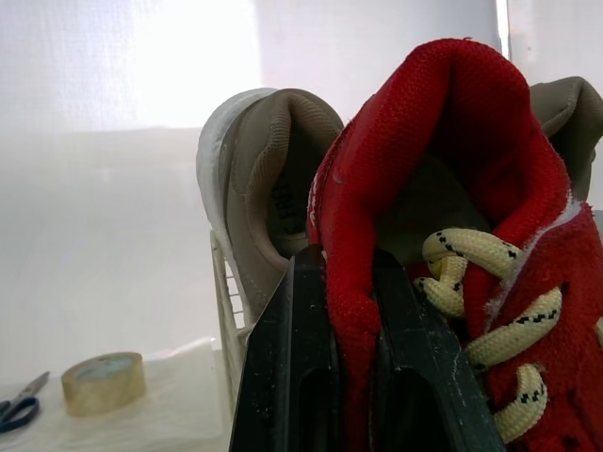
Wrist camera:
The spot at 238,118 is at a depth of 7.0 inches.
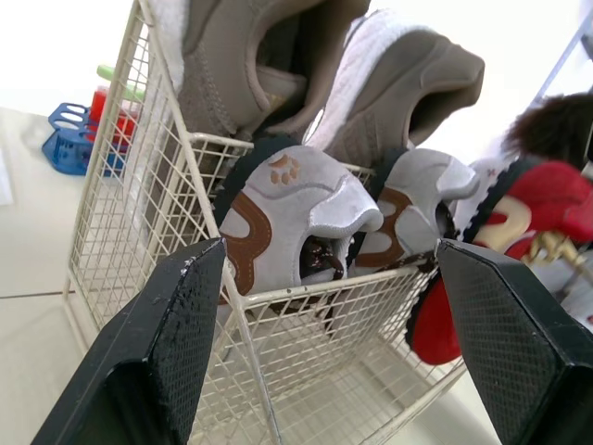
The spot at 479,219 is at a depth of 9.1 inches.
